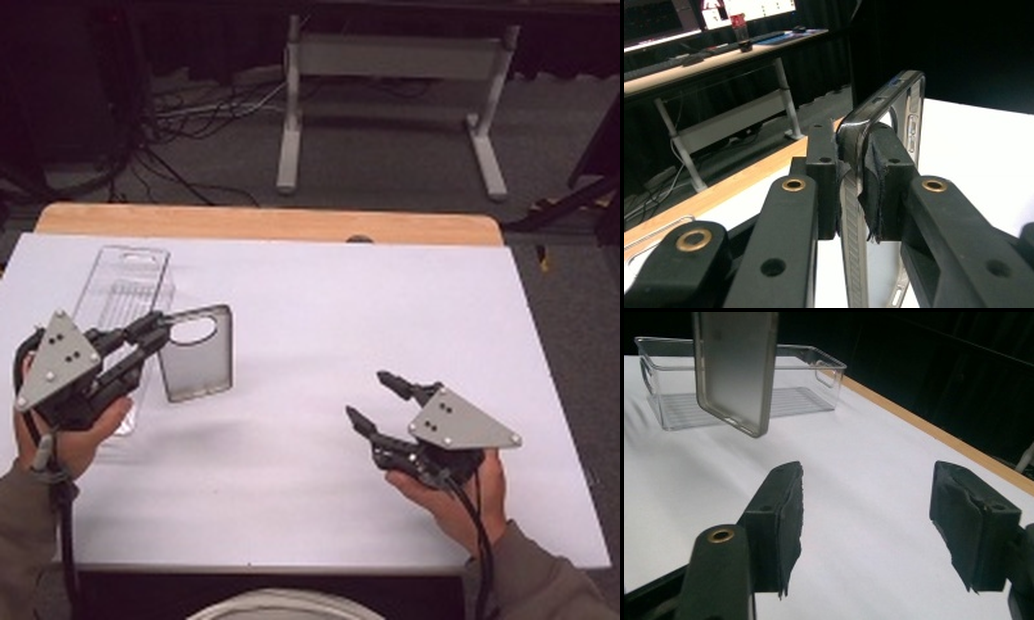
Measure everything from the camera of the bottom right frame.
The point at [783, 429] further away than the case at [737, 363]?
(A) No
(B) Yes
Answer: B
How far is it from the point at [822, 397] over to the case at [737, 363]?
(A) 0.372 m
(B) 0.684 m
(C) 0.203 m
Answer: C
The bin at [781, 372] or the point at [870, 591]: which one is nearer the camera?
(A) the bin at [781, 372]
(B) the point at [870, 591]
Answer: B
Give me the depth of the point at [631, 545].
(A) 0.208 m
(B) 0.388 m
Answer: A
Find the depth of the point at [829, 424].
(A) 0.813 m
(B) 1.554 m
(C) 0.425 m
(D) 2.973 m
Answer: C
Would you say the point at [936, 399] or the point at [783, 397] is farther from the camera?
(A) the point at [936, 399]
(B) the point at [783, 397]
Answer: A
